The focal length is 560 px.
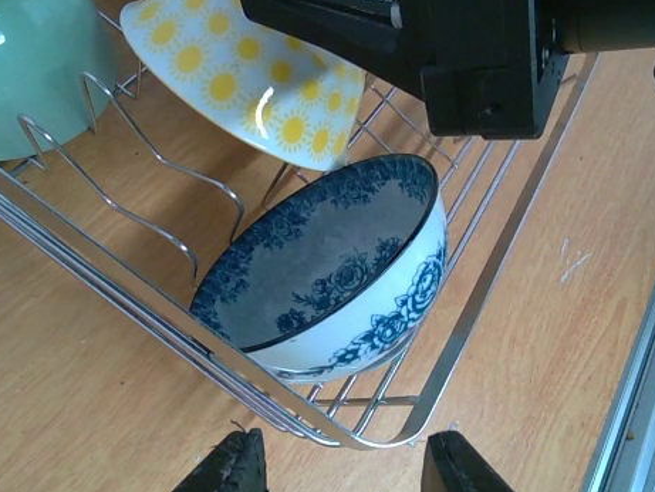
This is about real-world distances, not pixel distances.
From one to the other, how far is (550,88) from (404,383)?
0.717 ft

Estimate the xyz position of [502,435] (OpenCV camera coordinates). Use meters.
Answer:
(0.107, 0.116, 0.334)

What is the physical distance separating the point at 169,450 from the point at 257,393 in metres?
0.100

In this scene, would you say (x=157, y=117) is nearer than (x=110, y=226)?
No

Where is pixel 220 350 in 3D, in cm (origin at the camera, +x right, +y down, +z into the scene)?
(-3.4, 3.3, 17.8)

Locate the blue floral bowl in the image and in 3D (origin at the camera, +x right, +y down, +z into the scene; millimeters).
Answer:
(333, 285), at (3, 19, 272)

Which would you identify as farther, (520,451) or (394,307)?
(520,451)

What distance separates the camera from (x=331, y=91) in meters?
0.233

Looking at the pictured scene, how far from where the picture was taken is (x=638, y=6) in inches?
4.76

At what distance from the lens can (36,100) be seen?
23.8 cm

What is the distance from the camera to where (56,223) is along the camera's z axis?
0.175 meters

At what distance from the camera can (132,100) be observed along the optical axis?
1.052 ft

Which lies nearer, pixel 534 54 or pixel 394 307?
pixel 534 54

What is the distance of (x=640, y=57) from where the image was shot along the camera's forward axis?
578 mm

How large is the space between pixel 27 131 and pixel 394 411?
23.0 cm

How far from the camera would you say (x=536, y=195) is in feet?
1.369

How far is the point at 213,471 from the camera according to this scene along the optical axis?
0.247 ft
